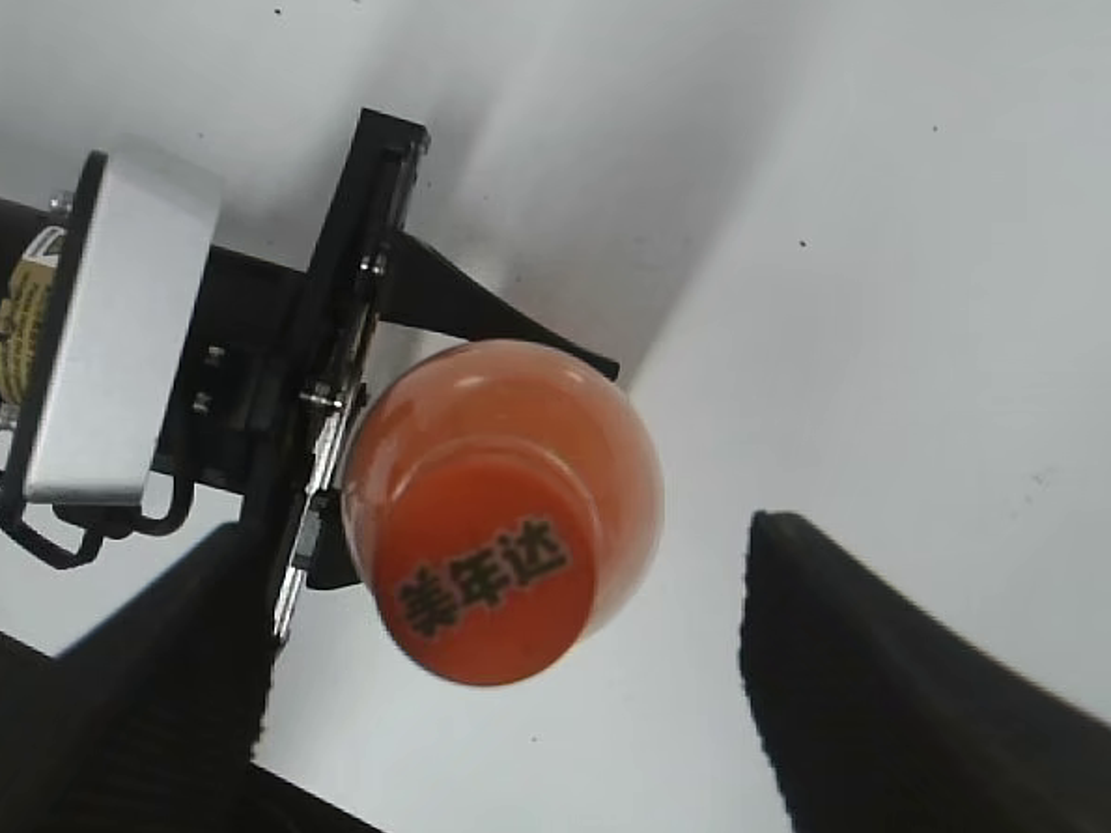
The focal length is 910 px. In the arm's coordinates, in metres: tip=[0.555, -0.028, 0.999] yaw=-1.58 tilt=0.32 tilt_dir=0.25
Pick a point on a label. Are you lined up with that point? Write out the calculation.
Label: pixel (21, 310)
Going straight down, the gripper lands at: (509, 589)
Error right in the image ~ -0.133 m
Error up in the image ~ 0.035 m
Image right, in the arm's axes = (cos(yaw), sin(yaw)) = (cos(-1.58), sin(-1.58)) = (-0.009, -1.000)
Image up, in the arm's axes = (-sin(yaw), cos(yaw)) = (1.000, -0.009)
Move = error right * image right + error up * image up = -0.133 * (-0.009, -1.000) + 0.035 * (1.000, -0.009) = (0.036, 0.133) m
New position = tip + move = (0.555, -0.028) + (0.036, 0.133) = (0.591, 0.105) m
Length of the move = sqrt(0.036**2 + 0.133**2) = 0.138 m
Lined up (within 0.02 m)? 0.138 >= 0.02, so no
